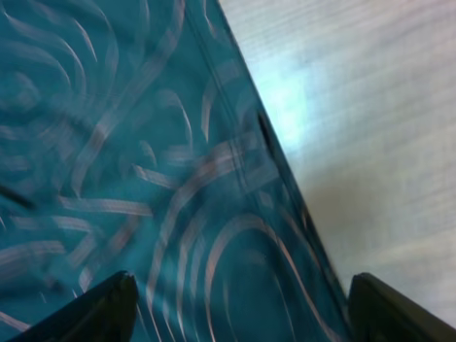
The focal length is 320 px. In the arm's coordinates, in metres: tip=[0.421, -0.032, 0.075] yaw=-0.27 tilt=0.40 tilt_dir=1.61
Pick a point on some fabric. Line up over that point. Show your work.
Fabric: at (112, 171)
Spot straight below the gripper: (261, 229)
Error right in the image ≈ -0.090 m
Error up in the image ≈ 0.031 m
Image right, in the arm's axes = (cos(yaw), sin(yaw)) = (cos(-0.27), sin(-0.27)) = (0.964, -0.267)
Image up, in the arm's axes = (-sin(yaw), cos(yaw)) = (0.267, 0.964)
Move = error right × image right + error up × image up = -0.090 × (0.964, -0.267) + 0.031 × (0.267, 0.964) = (-0.078, 0.054) m
Target = tip + move = (0.421, -0.032) + (-0.078, 0.054) = (0.343, 0.022) m
Distance to move = √((-0.078)² + 0.054²) = 0.095 m
Already lined up (within 0.02 m)? 0.095 ≥ 0.02, so no
